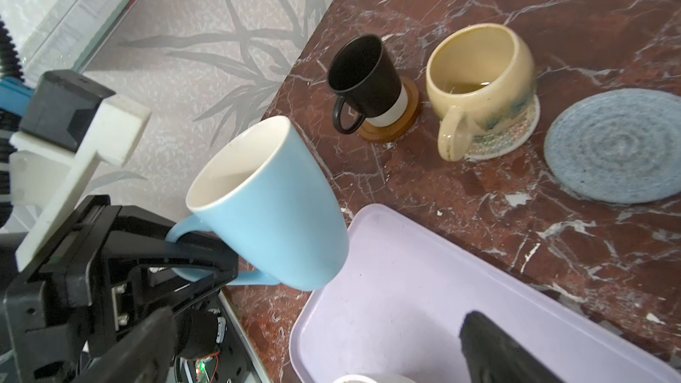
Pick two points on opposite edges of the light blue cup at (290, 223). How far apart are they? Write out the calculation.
Real size ≈ 12.2 cm
Edge pixels: (207, 164), (344, 261)
Apparent size = √((344 - 207)² + (261 - 164)²) = 168 px
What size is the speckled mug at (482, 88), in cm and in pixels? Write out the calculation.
Real size ≈ 11.1 cm
Edge pixels: (470, 25), (491, 134)
Apparent size = √((491 - 470)² + (134 - 25)²) = 111 px
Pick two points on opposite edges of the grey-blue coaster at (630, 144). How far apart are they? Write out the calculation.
Real size ≈ 10.7 cm
Edge pixels: (624, 88), (636, 202)
Apparent size = √((636 - 624)² + (202 - 88)²) = 115 px
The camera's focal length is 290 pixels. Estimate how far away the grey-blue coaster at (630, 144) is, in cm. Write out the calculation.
Distance from the camera = focal length · real size / apparent size = 290 · 10.7 / 115 = 27.0 cm
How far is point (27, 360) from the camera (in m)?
0.131
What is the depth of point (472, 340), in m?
0.087
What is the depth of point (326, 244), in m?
0.197
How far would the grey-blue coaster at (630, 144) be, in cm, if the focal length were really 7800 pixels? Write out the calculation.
Distance from the camera = focal length · real size / apparent size = 7800 · 10.7 / 115 = 725.7 cm
